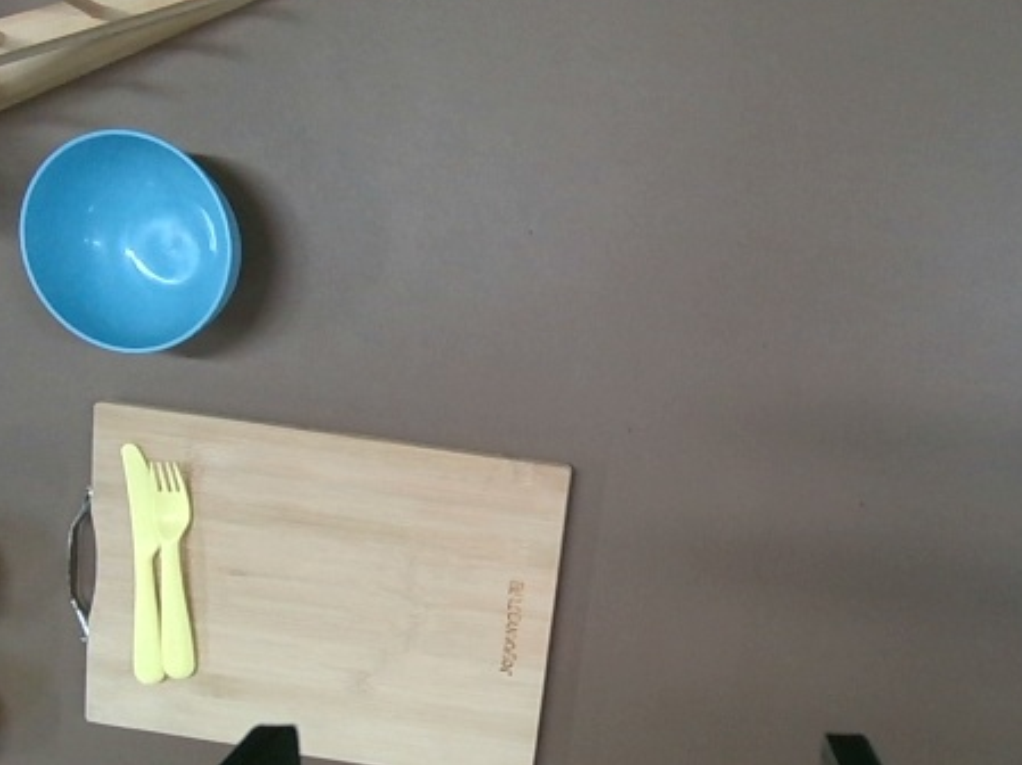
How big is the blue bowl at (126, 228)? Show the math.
True size ≈ 13.2 cm
Edge pixels: (53, 315), (199, 168)
Size in pixels = √((199 - 53)² + (315 - 168)²) = 207 px
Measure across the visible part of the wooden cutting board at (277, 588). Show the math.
True size ≈ 32.6 cm
Edge pixels: (96, 563), (549, 627)
Size in pixels = √((549 - 96)² + (627 - 563)²) = 457 px
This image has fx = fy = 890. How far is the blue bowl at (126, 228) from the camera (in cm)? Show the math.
Depth = focal length · true size / size in pixels = 890 · 13.2 / 207 = 56.8 cm
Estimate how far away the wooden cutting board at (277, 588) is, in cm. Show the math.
Depth = focal length · true size / size in pixels = 890 · 32.6 / 457 = 63.5 cm
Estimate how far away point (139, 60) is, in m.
0.575
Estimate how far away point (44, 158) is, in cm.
58.8
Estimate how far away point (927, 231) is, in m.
0.577
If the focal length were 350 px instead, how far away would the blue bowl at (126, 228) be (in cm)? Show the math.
Depth = focal length · true size / size in pixels = 350 · 13.2 / 207 = 22.3 cm
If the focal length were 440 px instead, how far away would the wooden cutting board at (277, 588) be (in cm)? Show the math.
Depth = focal length · true size / size in pixels = 440 · 32.6 / 457 = 31.4 cm
